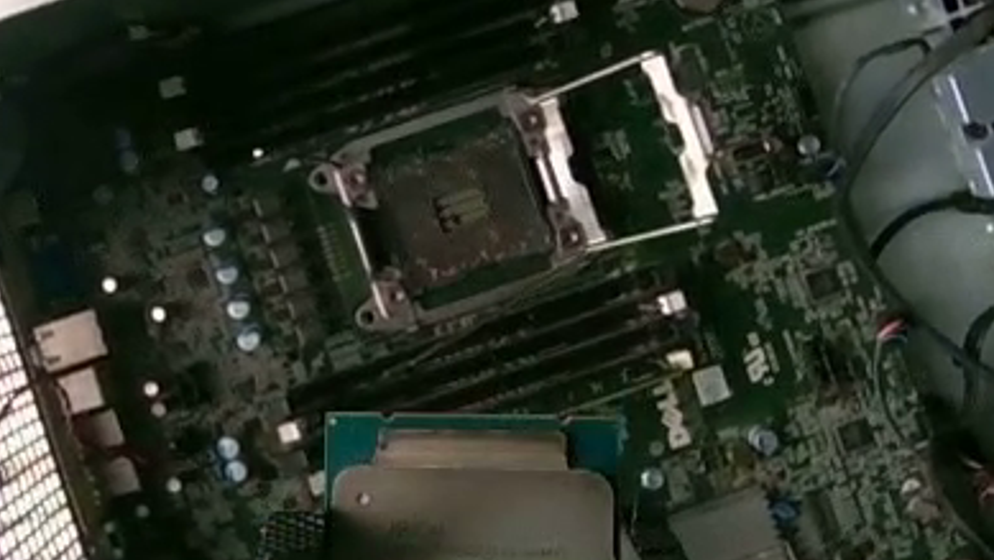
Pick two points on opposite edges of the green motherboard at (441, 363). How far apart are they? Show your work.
True size ≈ 28.4 cm
Edge pixels: (117, 460), (837, 246)
Apparent size = √((837 - 117)² + (460 - 246)²) = 751 px
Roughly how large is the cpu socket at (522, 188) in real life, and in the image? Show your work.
True size ≈ 13.5 cm
Edge pixels: (355, 244), (704, 128)
Apparent size = √((704 - 355)² + (244 - 128)²) = 368 px
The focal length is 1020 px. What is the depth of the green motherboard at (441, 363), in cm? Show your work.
Distance = focal length × true size / apparent size = 1020 × 28.4 / 751 = 38.6 cm
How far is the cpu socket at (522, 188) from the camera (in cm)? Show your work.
Distance = focal length × true size / apparent size = 1020 × 13.5 / 368 = 37.4 cm
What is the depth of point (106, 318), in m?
0.386
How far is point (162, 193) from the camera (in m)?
0.391
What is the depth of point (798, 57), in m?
0.393
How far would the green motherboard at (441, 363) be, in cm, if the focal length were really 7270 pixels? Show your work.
Distance = focal length × true size / apparent size = 7270 × 28.4 / 751 = 274.9 cm
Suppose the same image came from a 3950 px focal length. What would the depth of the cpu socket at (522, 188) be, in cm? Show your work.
Distance = focal length × true size / apparent size = 3950 × 13.5 / 368 = 144.9 cm
